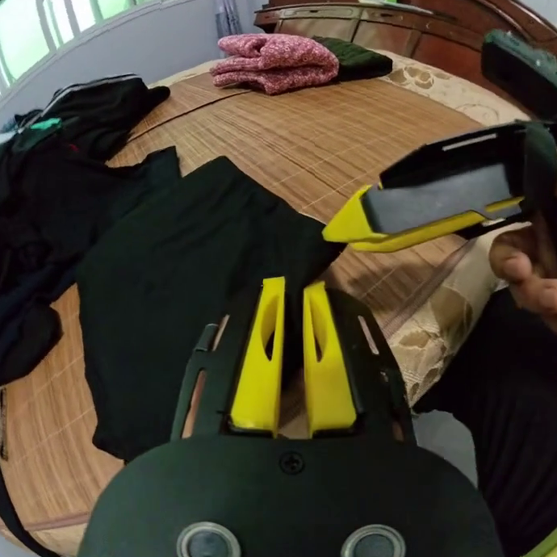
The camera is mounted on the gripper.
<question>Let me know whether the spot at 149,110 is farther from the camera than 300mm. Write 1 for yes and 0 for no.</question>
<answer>1</answer>
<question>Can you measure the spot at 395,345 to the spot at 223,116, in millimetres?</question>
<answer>Between the spot at 395,345 and the spot at 223,116, the distance is 666mm.</answer>
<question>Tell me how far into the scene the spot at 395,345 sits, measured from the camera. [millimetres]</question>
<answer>The spot at 395,345 lies at roughly 209mm from the camera.</answer>
